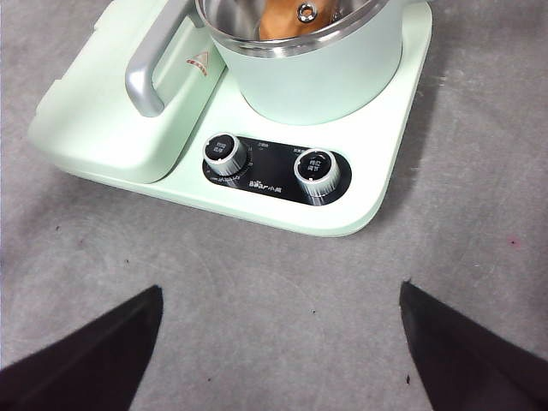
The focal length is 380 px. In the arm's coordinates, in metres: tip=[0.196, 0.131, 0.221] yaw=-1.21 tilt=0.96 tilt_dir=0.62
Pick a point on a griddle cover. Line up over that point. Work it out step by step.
Griddle cover: at (110, 110)
Where the gripper would land: (372, 377)
Error right in the image ~ -0.204 m
Error up in the image ~ 0.228 m
Image right, in the arm's axes = (cos(yaw), sin(yaw)) = (cos(-1.21), sin(-1.21)) = (0.353, -0.936)
Image up, in the arm's axes = (-sin(yaw), cos(yaw)) = (0.936, 0.353)
Move = error right * image right + error up * image up = -0.204 * (0.353, -0.936) + 0.228 * (0.936, 0.353) = (0.141, 0.271) m
Target = tip + move = (0.196, 0.131) + (0.141, 0.271) = (0.337, 0.402) m
Distance to move = sqrt(0.141**2 + 0.271**2) = 0.305 m
Already lined up (within 0.02 m)? 0.305 >= 0.02, so no
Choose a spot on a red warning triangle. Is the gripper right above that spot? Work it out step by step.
Red warning triangle: at (198, 61)
Where the gripper would land: (372, 377)
Error right in the image ~ -0.117 m
Error up in the image ~ 0.268 m
Image right, in the arm's axes = (cos(yaw), sin(yaw)) = (cos(-1.21), sin(-1.21)) = (0.353, -0.936)
Image up, in the arm's axes = (-sin(yaw), cos(yaw)) = (0.936, 0.353)
Move = error right * image right + error up * image up = -0.117 * (0.353, -0.936) + 0.268 * (0.936, 0.353) = (0.210, 0.204) m
Target = tip + move = (0.196, 0.131) + (0.210, 0.204) = (0.406, 0.335) m
Distance to move = sqrt(0.210**2 + 0.204**2) = 0.293 m
Lined up (within 0.02 m)? 0.293 >= 0.02, so no
